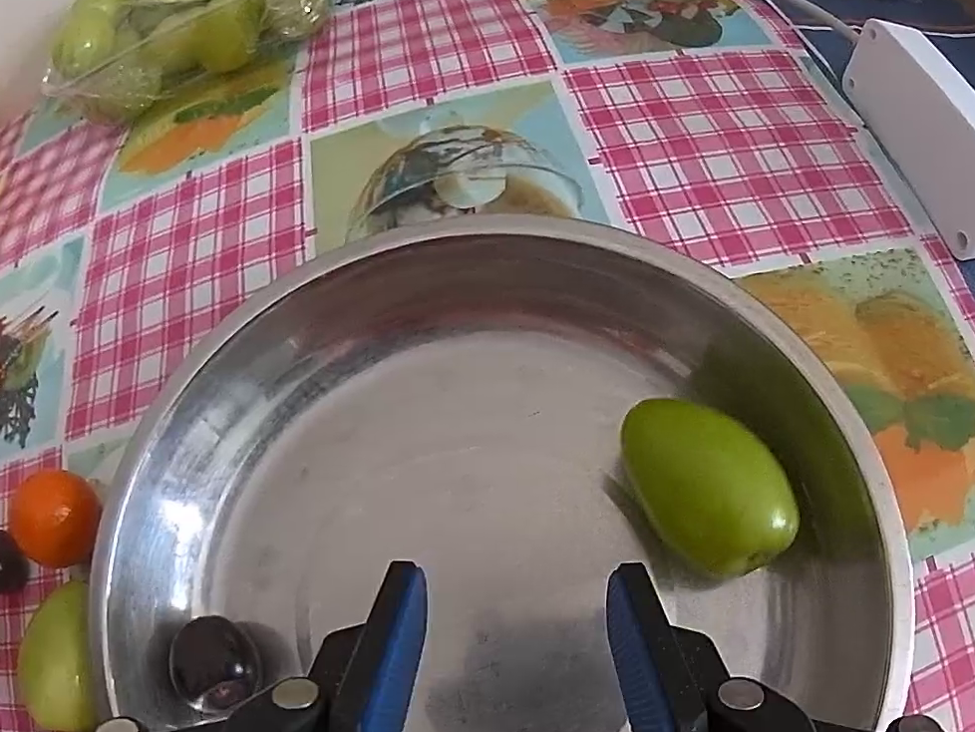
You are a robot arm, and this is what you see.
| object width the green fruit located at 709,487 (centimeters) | 3.9 |
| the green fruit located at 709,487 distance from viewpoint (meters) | 0.153 |
